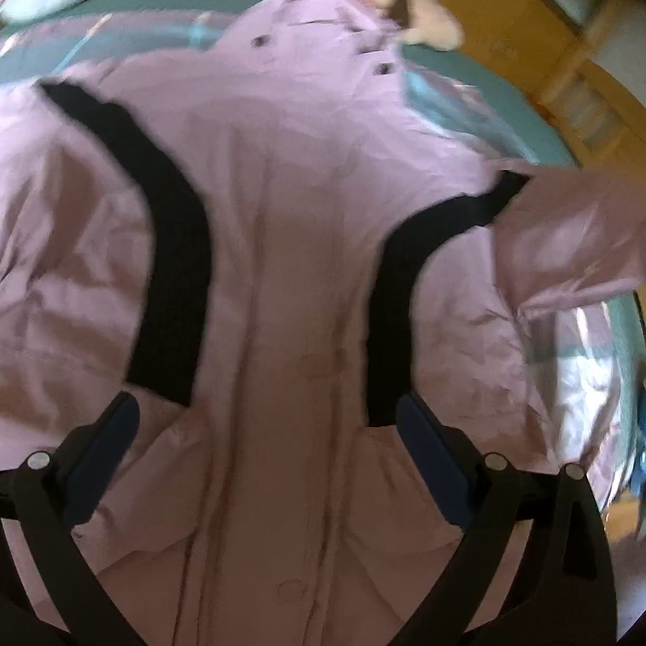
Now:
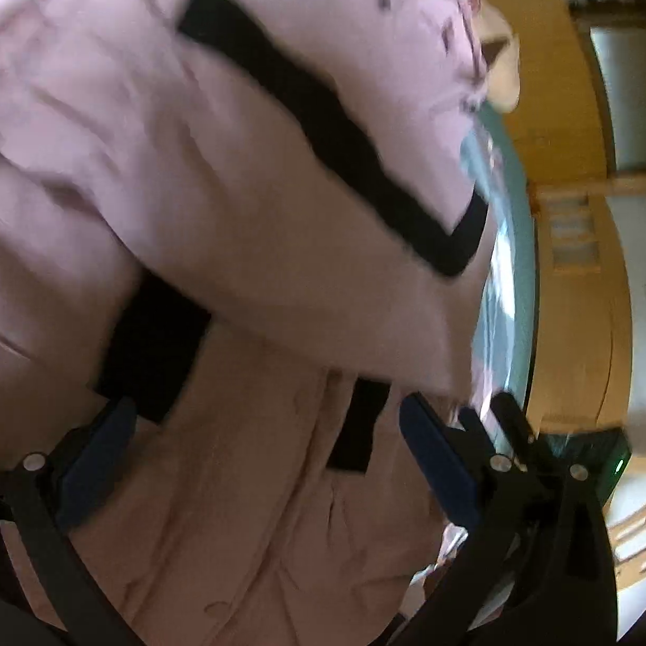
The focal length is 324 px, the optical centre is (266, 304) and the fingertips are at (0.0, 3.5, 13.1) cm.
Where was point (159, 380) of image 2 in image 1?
[175, 370]
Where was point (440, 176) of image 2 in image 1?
[392, 146]
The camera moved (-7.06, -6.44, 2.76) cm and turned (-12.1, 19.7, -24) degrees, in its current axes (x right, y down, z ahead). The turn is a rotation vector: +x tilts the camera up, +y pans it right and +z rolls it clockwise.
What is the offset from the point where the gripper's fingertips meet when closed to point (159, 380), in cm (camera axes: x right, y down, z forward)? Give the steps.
Same point in image 1: (175, 370)
Lens distortion: small
Without the rotation = (175, 370) rotated by (12.1, -19.7, 24) degrees = (32, 232)
Parallax in y = 232 - 380 = -148 px
Pixels from centre = 232 - 304 = -72 px
Depth = (focal length * move down - pixels from centre * move ahead) / parallax = (324 * (-6.44) - (-72) * 2.76) / (-148) = (-2086.56 - (-198.72)) / (-148) = -1887.84 / (-148) = 12.8 cm
Right of the camera ~ -4.5 cm
Down from the camera ~ 3.2 cm
From the fingertips = (right, down, depth) - fingertips = (-4.5, 3.2, 12.8) - (0.0, 3.5, 13.1) = (-4.5, -0.3, -0.3) cm
Would the fingertips close on that exact spot? maybe
